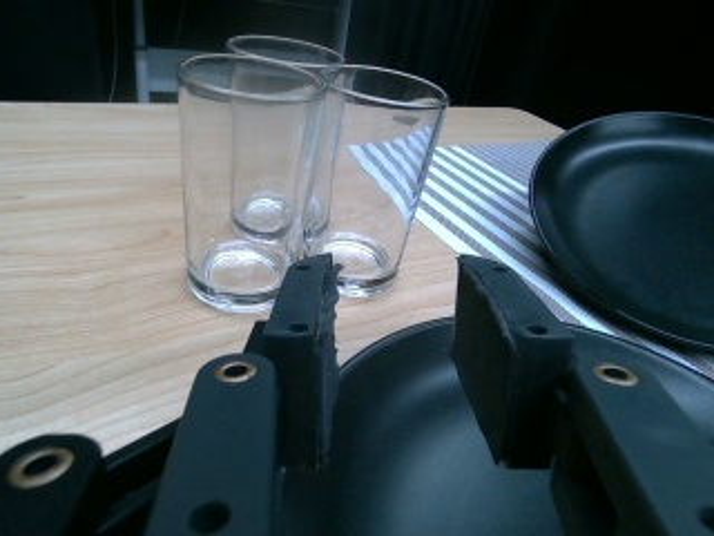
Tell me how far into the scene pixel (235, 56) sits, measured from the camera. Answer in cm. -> 22.5
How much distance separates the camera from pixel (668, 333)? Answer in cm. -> 28.1
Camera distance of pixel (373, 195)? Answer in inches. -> 9.3
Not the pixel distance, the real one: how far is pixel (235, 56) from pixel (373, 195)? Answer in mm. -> 91
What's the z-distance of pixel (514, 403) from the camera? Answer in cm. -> 7.5
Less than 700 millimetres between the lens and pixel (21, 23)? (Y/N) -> N
